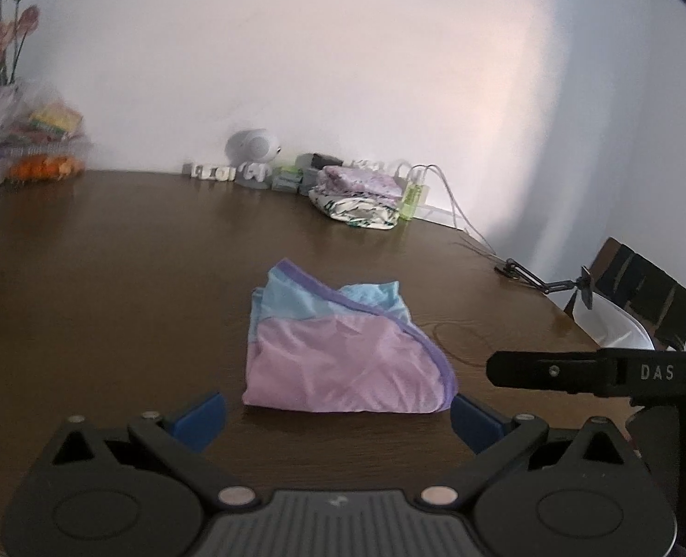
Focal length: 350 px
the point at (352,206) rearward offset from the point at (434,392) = 16 inches
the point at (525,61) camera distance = 30 inches
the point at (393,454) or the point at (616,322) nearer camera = The point at (393,454)
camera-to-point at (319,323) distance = 10 inches
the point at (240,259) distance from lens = 16 inches
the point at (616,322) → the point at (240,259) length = 33 inches
